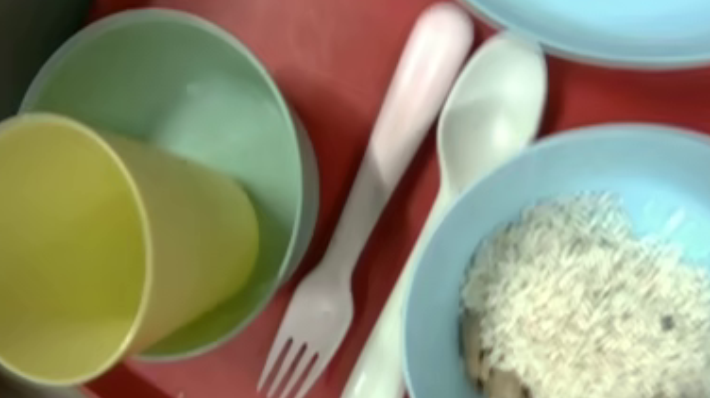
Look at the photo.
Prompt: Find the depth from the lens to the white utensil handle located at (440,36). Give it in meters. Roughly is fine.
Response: 0.21 meters

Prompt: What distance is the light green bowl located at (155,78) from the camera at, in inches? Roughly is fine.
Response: 9 inches

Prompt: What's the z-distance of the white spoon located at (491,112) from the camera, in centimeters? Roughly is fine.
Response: 21 centimeters

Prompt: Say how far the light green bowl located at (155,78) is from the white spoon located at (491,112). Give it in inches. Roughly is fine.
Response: 5 inches

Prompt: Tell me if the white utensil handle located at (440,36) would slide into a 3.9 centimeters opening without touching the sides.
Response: yes

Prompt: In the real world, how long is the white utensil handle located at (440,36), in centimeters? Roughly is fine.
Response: 10 centimeters

